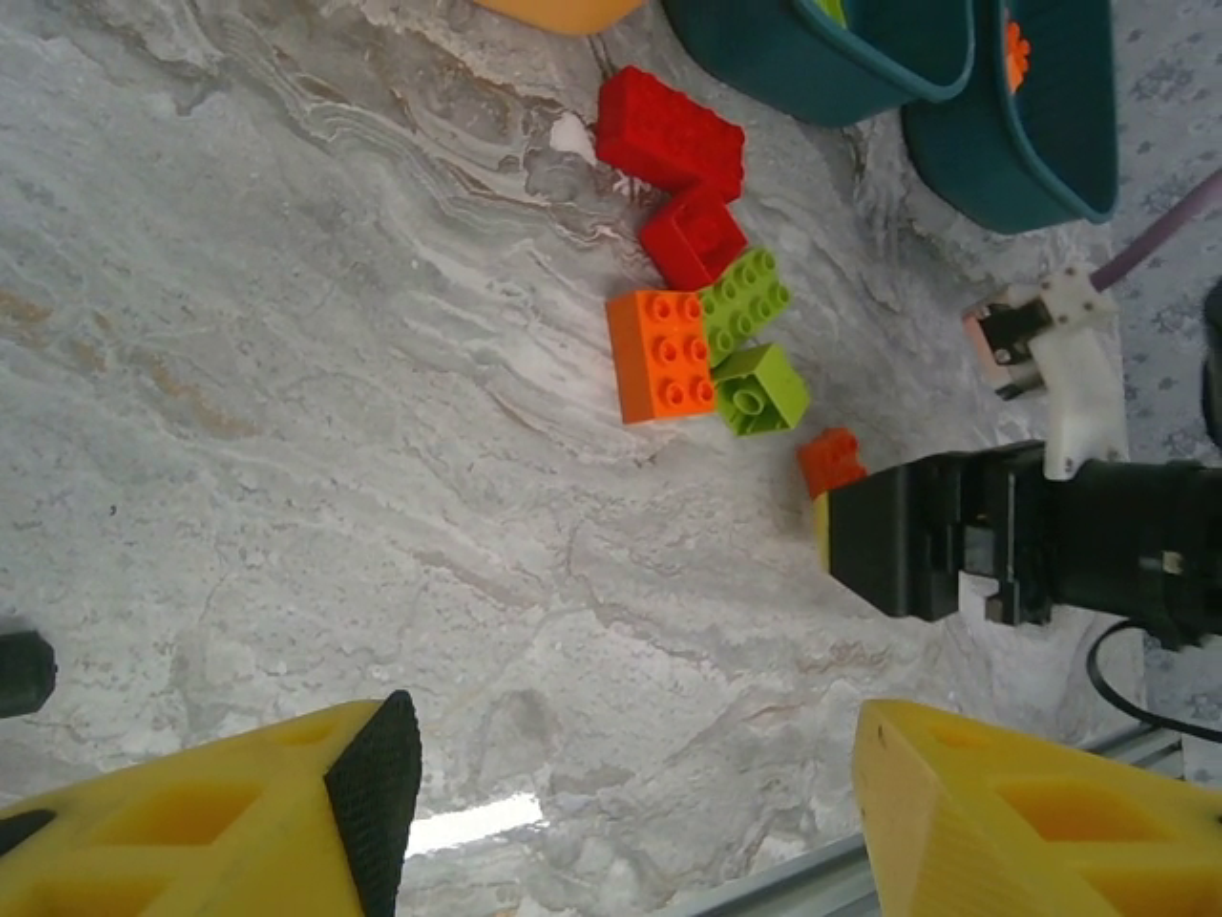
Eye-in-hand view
[INFO] the orange brick seen at <659, 348> physical width: 3.6 centimeters
[INFO] direct distance the orange brick seen at <659, 348>–the teal tub seen at <783, 52>: 14.3 centimeters
